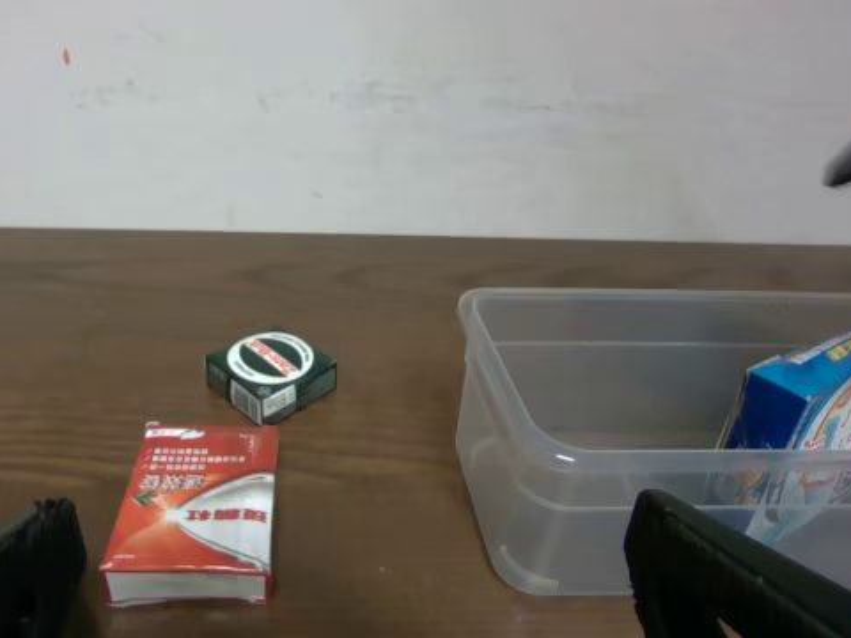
what depth is the dark green Zam-Buk box located at (272,373) at
In inches, please. Digits only.

14.3

Check whether the width of the dark green Zam-Buk box located at (272,373) is under 1 inch. (yes/no)

No

How far off is the container located at (607,369) from whoever took this picture? In inches, please. Digits only.

13.3

